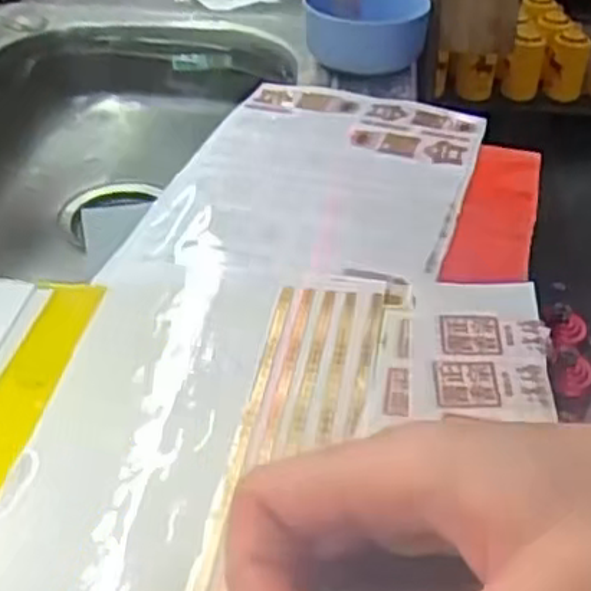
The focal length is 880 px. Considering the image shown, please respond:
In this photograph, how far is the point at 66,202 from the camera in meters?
0.73

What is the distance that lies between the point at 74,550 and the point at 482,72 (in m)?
2.07

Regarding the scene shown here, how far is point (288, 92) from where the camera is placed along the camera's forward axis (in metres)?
0.72

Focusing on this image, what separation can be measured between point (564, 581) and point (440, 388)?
0.25 metres

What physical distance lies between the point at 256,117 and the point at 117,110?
0.18 meters

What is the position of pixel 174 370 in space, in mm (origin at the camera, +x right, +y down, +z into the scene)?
(-61, 38, 453)

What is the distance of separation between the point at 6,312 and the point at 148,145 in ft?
1.09

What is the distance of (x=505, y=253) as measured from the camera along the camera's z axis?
0.55 m

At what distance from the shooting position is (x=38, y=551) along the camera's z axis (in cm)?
37.3

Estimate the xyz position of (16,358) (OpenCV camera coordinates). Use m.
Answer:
(-0.143, 0.032, 0.461)

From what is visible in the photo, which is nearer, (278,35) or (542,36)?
(278,35)

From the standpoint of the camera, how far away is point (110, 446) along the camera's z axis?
42.1 centimetres

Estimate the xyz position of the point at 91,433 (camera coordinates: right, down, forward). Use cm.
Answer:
(-9.7, 6.5, 42.7)

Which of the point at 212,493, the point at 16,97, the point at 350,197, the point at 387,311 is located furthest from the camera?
the point at 16,97

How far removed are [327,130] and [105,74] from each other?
0.30 metres

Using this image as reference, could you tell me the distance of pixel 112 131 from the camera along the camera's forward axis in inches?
31.41

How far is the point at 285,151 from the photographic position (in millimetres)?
640

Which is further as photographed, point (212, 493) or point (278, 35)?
point (278, 35)

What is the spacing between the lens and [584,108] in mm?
2292

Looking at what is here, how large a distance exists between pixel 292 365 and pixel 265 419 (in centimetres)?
4.2

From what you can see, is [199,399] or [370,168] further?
[370,168]

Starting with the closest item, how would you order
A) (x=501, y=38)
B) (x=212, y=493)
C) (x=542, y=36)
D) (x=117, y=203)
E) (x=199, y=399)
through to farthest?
(x=212, y=493) < (x=199, y=399) < (x=117, y=203) < (x=501, y=38) < (x=542, y=36)

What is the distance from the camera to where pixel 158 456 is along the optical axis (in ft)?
1.34
